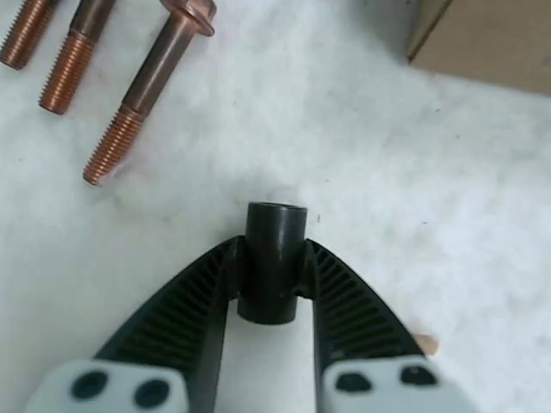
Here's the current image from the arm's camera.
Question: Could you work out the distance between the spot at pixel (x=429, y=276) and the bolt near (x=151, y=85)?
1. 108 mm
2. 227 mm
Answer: 1

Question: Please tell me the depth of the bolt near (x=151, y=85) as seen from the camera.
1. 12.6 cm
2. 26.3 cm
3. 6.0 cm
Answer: 1

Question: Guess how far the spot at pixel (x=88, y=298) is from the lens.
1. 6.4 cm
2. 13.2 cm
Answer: 2

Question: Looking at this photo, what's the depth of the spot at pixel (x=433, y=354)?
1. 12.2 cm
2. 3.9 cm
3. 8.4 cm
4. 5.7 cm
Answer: 1

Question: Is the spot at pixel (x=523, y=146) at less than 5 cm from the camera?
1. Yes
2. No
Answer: 2

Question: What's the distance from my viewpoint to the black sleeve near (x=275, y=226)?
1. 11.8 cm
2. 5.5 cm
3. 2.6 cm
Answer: 1

